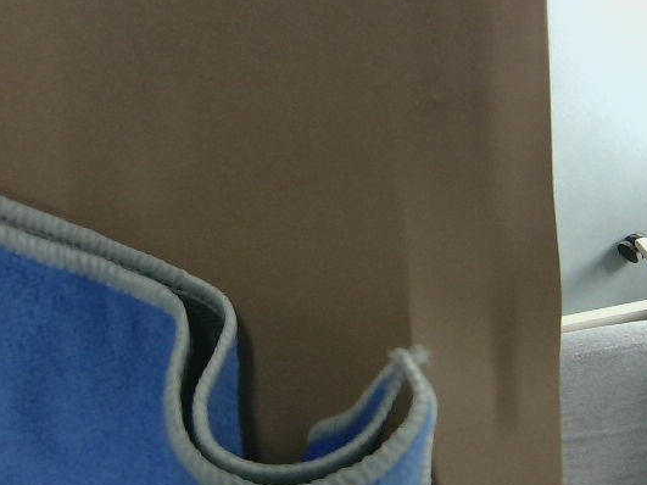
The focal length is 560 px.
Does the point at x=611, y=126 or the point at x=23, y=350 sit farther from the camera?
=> The point at x=611, y=126.
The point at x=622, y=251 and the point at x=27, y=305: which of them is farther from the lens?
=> The point at x=622, y=251.
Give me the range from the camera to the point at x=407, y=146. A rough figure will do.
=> 169 millimetres.
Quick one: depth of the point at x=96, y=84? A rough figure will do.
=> 156 millimetres.
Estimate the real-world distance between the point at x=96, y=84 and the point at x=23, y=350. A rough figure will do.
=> 76 millimetres.
